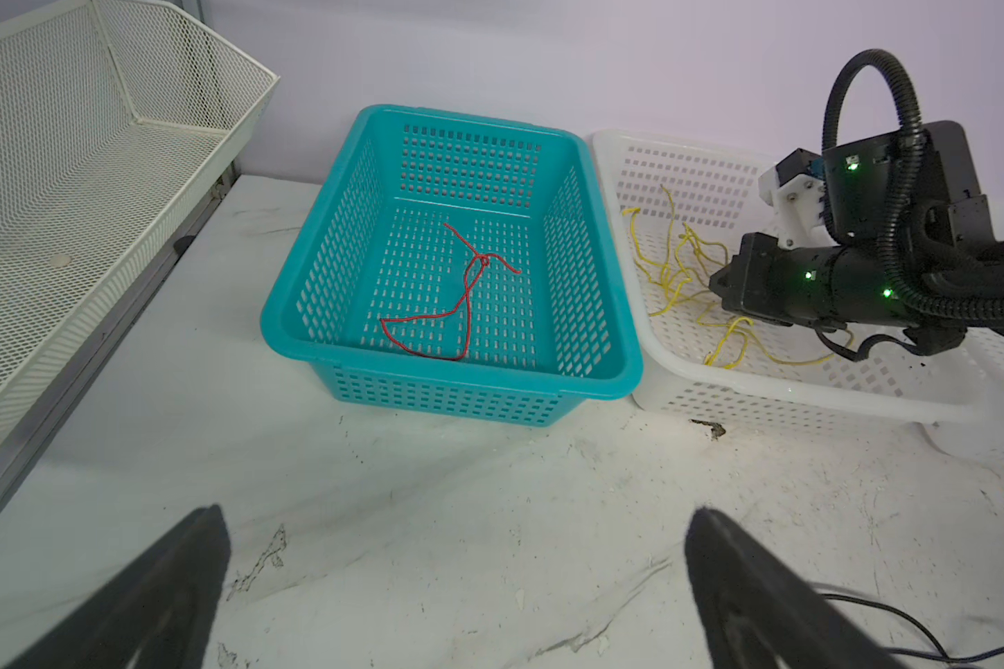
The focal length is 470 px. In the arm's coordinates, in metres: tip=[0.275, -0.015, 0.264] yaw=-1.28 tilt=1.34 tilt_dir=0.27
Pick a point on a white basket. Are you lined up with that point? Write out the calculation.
White basket: pixel (51, 137)
Spot straight below the gripper: below the picture
Offset right in the picture ≈ -0.277 m
Offset up in the picture ≈ 0.272 m
Picture right, in the arm's axes = (cos(yaw), sin(yaw)) = (cos(-1.28), sin(-1.28)) = (0.287, -0.958)
Picture up, in the arm's axes = (-sin(yaw), cos(yaw)) = (0.958, 0.287)
Move = offset right * picture right + offset up * picture up = -0.277 * (0.287, -0.958) + 0.272 * (0.958, 0.287) = (0.181, 0.343) m
Target = tip + move = (0.275, -0.015) + (0.181, 0.343) = (0.456, 0.328) m
Length of the move = sqrt(0.181^2 + 0.343^2) = 0.388 m
Lined up (within 0.02 m)? 0.388 >= 0.02, so no
